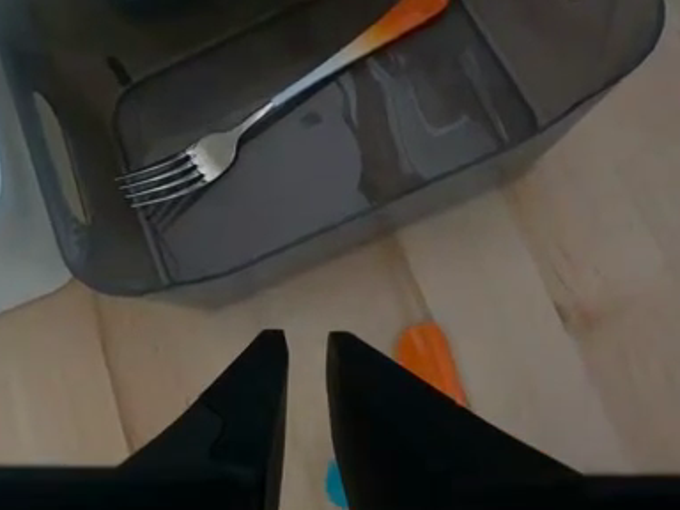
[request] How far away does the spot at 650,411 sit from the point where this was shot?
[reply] 22 cm
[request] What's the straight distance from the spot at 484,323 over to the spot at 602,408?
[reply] 5 cm
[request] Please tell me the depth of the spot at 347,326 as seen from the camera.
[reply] 24 cm
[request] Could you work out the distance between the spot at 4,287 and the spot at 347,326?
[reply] 14 cm
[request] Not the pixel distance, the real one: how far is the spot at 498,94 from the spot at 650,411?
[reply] 14 cm
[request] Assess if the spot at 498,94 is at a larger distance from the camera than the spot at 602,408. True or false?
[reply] True
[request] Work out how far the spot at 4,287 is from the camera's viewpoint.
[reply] 21 cm
